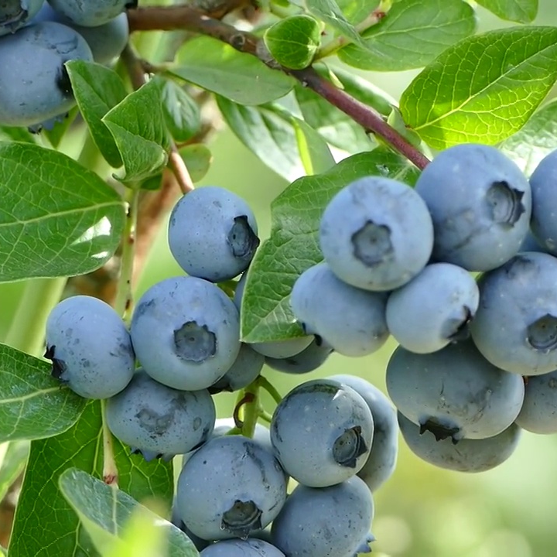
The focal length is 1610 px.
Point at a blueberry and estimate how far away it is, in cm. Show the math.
Position in the image: (454, 391)
Opposite edges: (386, 374), (521, 408)
Apparent size = √((521 − 386)² + (408 − 374)²) = 139 px
Actual size ≈ 1.6 cm
Distance = focal length × actual size / apparent size = 1610 × 1.6 / 139 = 18.5 cm
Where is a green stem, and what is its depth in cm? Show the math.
Position in the image: (126, 260)
Opposite edges: (124, 320), (132, 187)
Apparent size = √((132 − 124)² + (320 − 187)²) = 133 px
Actual size ≈ 1.8 cm
Distance = focal length × actual size / apparent size = 1610 × 1.8 / 133 = 21.8 cm
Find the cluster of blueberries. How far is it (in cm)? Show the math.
Position in the image: (209, 365)
Opposite edges: (143, 296), (357, 552)
Apparent size = √((357 − 143)² + (552 − 296)²) = 334 px
Actual size ≈ 4.2 cm
Distance = focal length × actual size / apparent size = 1610 × 4.2 / 334 = 20.2 cm
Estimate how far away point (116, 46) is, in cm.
23.4
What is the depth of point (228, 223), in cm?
20.2
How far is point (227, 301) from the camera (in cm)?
20.0
